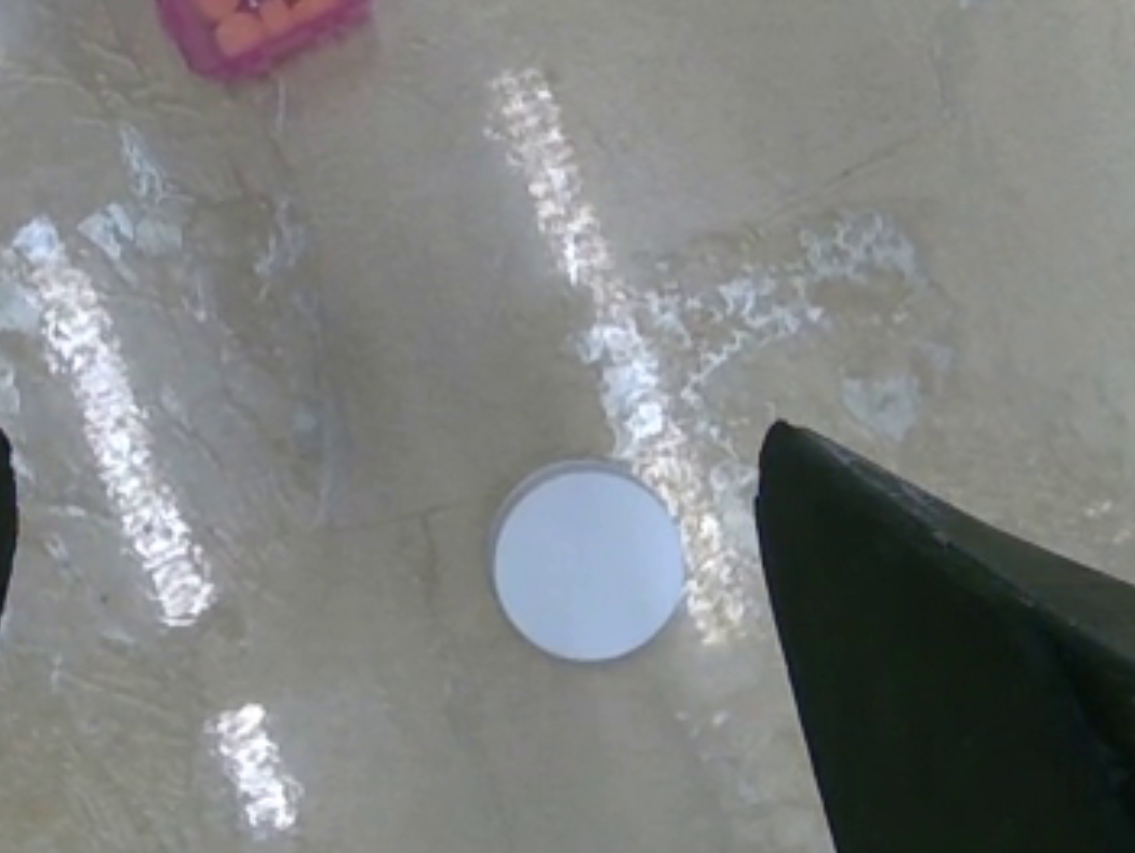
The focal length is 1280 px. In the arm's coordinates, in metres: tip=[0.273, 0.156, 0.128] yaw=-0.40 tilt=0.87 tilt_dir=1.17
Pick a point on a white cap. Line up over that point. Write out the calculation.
White cap: pixel (588, 562)
Going straight down, the gripper lands at: (391, 386)
Gap right in the image ≈ 0.039 m
Gap up in the image ≈ -0.034 m
Image right, in the arm's axes = (cos(yaw), sin(yaw)) = (cos(-0.40), sin(-0.40)) = (0.921, -0.389)
Image up, in the arm's axes = (-sin(yaw), cos(yaw)) = (0.389, 0.921)
Move = gap right * image right + gap up * image up = 0.039 * (0.921, -0.389) + (-0.034) * (0.389, 0.921) = (0.023, -0.046) m
Goal = tip + move = (0.273, 0.156) + (0.023, -0.046) = (0.296, 0.110) m
Distance to move = sqrt(0.023^2 + (-0.046)^2) = 0.051 m
Already lined up (within 0.02 m)? 0.051 >= 0.02, so no
